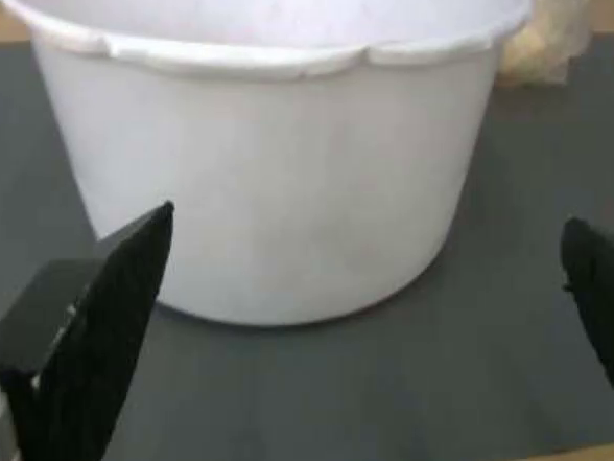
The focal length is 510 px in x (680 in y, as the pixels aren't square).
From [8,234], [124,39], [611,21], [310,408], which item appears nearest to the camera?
[124,39]

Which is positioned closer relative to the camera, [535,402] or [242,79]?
[242,79]

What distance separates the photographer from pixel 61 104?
0.194m

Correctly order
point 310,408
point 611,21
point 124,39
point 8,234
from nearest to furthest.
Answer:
point 124,39 → point 310,408 → point 8,234 → point 611,21

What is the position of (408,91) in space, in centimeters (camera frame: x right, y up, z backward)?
(3.4, 3.4, -16.8)

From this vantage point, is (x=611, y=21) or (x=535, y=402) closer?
(x=535, y=402)

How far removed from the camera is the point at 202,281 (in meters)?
0.198

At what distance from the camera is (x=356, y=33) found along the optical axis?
34.2cm

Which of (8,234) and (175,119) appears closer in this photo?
(175,119)

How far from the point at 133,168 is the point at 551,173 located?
0.256m

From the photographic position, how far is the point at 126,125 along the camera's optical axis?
17.3 centimetres

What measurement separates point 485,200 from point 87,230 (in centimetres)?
21.6

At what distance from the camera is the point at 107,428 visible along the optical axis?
9.9 cm

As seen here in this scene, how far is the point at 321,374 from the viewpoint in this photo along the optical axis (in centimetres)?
19.6

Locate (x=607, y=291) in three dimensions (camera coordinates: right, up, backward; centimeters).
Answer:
(6.7, -1.0, -11.0)

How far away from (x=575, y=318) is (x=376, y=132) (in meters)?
0.121

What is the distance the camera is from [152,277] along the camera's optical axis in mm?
119

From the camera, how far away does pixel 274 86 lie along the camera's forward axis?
153 millimetres

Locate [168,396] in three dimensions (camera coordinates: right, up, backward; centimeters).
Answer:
(-5.0, -4.6, -18.8)

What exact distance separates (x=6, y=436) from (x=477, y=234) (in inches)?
9.21

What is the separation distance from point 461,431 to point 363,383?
38 mm

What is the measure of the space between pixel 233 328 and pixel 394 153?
0.086 metres

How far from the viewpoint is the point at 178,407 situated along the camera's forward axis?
0.606ft
